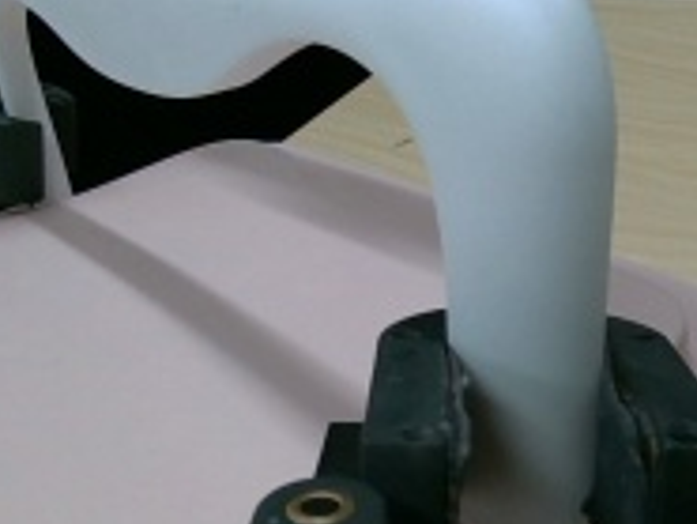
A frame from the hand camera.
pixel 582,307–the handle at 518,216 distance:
12 mm
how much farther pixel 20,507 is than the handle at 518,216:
47 mm
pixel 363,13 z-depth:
87 mm
